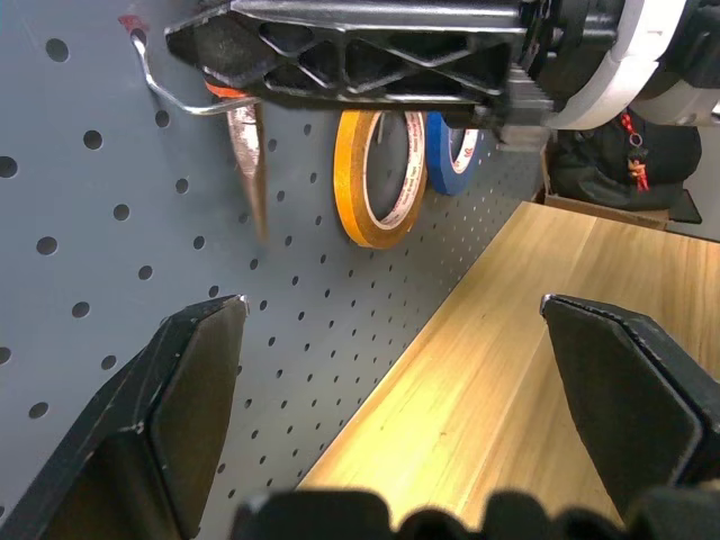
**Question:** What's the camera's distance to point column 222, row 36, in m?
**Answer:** Point column 222, row 36 sits about 0.099 m away.

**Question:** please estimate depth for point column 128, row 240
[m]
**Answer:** It's about 0.146 m away.

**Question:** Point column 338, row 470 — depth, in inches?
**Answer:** About 11.8 in from the camera.

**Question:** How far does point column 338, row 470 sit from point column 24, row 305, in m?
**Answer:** It's about 0.230 m.

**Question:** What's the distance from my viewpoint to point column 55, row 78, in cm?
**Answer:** Close to 11.6 cm.

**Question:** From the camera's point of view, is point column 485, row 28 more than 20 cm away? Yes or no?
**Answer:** No

